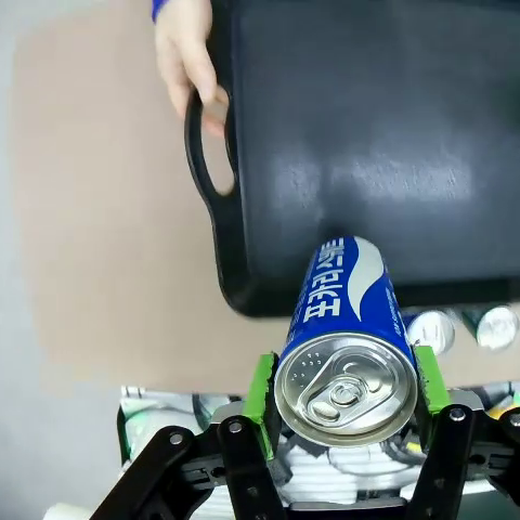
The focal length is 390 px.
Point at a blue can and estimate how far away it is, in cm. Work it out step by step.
Pixel: (346, 379)
Edges: (287, 341), (406, 341)
Size in pixels = 406 - 287 = 119 px
Real size ≈ 4.1 cm
Depth = focal length × real size / size in pixels = 390 × 4.1 / 119 = 13.4 cm
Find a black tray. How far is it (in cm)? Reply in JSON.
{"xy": [379, 121], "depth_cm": 31.0}
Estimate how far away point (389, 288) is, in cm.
18.2
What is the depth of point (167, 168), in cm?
48.6
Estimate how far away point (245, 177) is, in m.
0.32
